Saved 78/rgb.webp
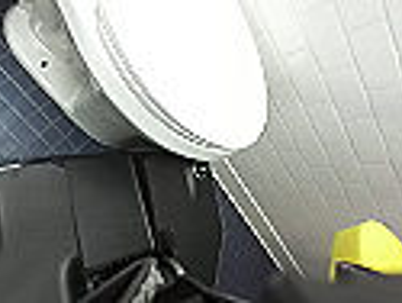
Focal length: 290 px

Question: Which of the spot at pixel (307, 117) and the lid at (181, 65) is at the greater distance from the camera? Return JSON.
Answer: {"answer": "spot at pixel (307, 117)"}

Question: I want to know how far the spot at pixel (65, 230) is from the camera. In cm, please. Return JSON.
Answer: {"answer_cm": 55.0}

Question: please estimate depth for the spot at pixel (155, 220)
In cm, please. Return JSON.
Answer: {"answer_cm": 69.7}

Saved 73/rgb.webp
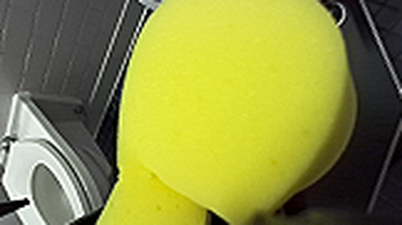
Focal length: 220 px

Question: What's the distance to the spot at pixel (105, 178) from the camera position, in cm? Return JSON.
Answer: {"answer_cm": 72.4}

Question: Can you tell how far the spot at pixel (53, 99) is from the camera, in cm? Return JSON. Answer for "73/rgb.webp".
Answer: {"answer_cm": 90.7}

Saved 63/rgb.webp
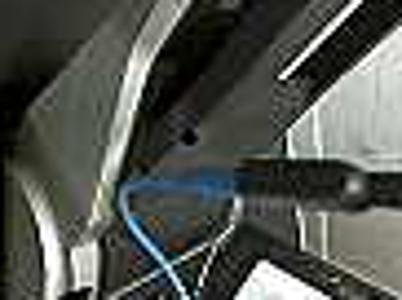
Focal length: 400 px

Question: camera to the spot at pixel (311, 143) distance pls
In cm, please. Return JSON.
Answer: {"answer_cm": 141.8}

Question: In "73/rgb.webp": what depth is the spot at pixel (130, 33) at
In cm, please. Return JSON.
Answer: {"answer_cm": 104.3}

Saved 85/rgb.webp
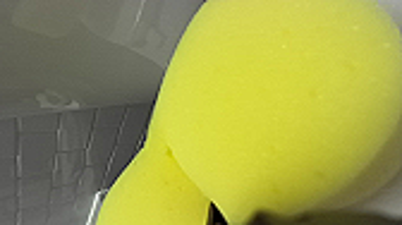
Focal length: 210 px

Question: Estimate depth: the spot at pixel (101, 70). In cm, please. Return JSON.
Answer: {"answer_cm": 29.3}

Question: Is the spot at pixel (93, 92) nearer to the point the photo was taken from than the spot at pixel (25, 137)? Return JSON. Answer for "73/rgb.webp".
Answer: {"answer": false}

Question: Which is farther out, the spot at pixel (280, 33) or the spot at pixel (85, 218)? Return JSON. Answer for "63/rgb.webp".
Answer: {"answer": "spot at pixel (85, 218)"}

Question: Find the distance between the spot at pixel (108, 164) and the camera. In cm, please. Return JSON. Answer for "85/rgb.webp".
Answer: {"answer_cm": 68.6}

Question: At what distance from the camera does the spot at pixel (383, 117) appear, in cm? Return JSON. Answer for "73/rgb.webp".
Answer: {"answer_cm": 35.8}

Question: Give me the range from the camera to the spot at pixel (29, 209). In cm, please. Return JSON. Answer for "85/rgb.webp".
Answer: {"answer_cm": 62.1}

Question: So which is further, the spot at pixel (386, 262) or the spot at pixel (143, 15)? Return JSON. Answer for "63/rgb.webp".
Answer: {"answer": "spot at pixel (386, 262)"}

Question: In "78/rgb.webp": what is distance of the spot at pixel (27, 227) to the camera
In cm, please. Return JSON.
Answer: {"answer_cm": 50.8}

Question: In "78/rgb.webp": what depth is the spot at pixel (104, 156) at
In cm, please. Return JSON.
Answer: {"answer_cm": 69.8}

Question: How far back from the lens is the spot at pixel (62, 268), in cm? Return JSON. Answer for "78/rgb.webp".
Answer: {"answer_cm": 52.8}

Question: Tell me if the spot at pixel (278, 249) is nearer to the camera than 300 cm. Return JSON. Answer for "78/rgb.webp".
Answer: {"answer": true}

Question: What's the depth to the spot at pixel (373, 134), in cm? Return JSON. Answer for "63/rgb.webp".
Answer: {"answer_cm": 122.2}

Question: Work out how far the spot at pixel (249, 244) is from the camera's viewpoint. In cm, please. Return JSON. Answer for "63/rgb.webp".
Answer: {"answer_cm": 105.1}

